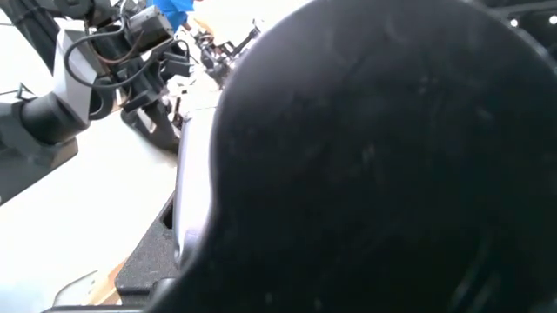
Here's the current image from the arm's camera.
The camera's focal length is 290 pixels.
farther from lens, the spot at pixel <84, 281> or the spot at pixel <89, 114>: The spot at pixel <84, 281>.
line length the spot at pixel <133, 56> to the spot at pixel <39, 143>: 22 cm.
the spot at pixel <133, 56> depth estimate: 45 cm.
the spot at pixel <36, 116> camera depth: 46 cm.
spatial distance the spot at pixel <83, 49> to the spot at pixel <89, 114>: 10 cm.
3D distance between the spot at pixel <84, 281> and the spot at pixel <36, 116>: 112 cm.
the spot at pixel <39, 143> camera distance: 47 cm.
